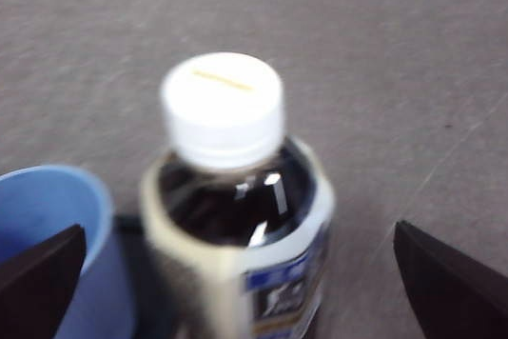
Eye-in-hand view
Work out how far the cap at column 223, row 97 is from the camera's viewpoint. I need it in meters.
Somewhere near 0.108 m.
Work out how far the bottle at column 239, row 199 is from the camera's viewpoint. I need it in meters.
Somewhere near 0.117 m.
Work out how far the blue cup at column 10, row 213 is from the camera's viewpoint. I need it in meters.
Somewhere near 0.232 m.
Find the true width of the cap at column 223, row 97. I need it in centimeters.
Around 3.2 cm, I'd say.
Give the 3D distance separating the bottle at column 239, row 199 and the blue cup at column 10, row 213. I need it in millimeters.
I'd say 171 mm.
